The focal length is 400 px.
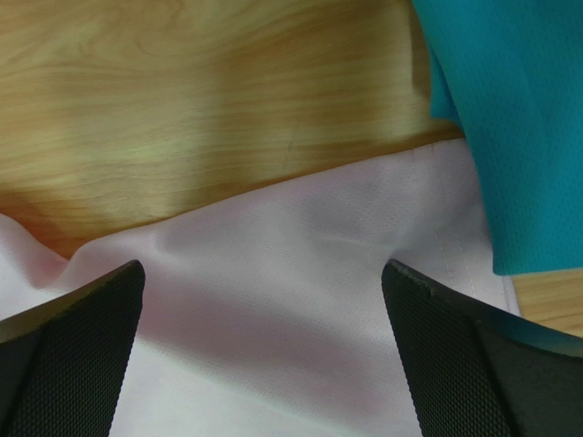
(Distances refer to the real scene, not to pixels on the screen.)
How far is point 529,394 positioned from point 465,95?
8.4 centimetres

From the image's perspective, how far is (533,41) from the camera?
0.371 ft

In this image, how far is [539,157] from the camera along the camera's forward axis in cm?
12.3

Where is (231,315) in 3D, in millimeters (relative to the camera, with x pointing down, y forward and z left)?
(43, 177, 27)

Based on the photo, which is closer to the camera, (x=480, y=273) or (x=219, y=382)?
(x=480, y=273)

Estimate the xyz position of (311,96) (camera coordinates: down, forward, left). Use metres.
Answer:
(-0.039, 0.130, -0.006)

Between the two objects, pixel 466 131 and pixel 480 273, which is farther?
pixel 480 273

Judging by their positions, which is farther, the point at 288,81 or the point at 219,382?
the point at 219,382

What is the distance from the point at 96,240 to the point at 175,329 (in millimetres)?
55

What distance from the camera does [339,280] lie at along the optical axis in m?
0.161

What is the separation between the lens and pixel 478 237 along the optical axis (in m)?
0.145

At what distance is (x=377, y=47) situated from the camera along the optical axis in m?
0.121

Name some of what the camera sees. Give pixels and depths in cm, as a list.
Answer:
- teal tee (564, 125): 11.9 cm

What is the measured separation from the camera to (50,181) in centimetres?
15.8

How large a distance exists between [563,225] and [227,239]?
4.57 inches

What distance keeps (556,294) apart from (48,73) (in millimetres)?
201

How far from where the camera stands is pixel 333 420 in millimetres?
199

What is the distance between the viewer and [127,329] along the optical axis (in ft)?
0.410
